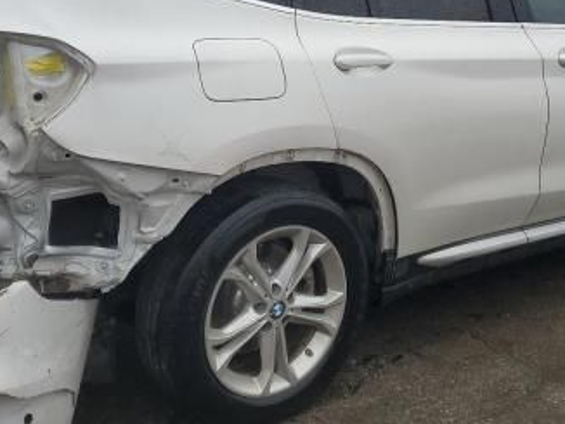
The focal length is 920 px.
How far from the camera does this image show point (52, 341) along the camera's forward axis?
2.50 meters

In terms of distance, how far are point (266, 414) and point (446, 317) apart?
1.24 m

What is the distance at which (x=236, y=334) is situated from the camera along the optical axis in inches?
114

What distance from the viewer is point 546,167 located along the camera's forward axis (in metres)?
3.63

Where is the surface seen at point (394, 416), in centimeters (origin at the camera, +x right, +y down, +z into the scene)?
(39, 70, 323)

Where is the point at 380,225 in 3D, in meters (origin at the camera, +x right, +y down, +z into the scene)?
(0.34, 0.05, 3.23)

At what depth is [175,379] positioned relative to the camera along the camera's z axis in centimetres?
280

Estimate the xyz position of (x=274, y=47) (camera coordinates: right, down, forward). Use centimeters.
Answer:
(-2, -50, 280)

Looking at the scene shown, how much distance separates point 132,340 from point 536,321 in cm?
183

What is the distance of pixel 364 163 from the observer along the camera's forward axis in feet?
10.0

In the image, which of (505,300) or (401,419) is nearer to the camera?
(401,419)

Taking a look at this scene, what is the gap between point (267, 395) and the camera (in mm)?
3056

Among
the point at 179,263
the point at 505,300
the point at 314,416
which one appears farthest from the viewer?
the point at 505,300

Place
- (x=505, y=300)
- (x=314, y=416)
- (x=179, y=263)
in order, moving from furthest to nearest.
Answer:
(x=505, y=300) > (x=314, y=416) > (x=179, y=263)

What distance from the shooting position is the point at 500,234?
363 cm

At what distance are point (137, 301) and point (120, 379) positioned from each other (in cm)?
72

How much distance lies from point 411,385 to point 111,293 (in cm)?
124

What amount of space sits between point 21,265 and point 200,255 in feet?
1.62

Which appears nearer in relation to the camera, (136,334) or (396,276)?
(136,334)

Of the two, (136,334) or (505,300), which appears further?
(505,300)

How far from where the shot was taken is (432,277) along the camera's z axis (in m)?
3.46

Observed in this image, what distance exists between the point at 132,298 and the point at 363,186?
85 cm

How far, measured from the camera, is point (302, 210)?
9.49ft
